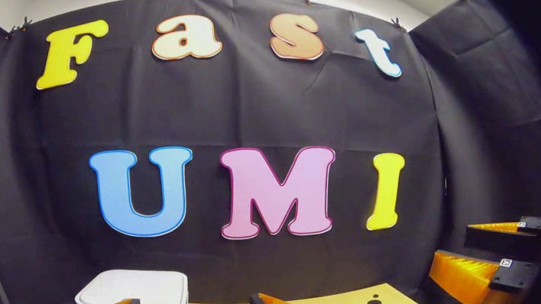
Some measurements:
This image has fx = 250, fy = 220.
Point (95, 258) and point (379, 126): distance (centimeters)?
~115.1 cm.

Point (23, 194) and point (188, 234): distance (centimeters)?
~63.0 cm.

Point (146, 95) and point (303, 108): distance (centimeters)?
~50.4 cm.

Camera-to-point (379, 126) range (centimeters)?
~84.8 cm.

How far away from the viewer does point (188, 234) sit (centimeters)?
~68.8 cm.

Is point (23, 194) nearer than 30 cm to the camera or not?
No.

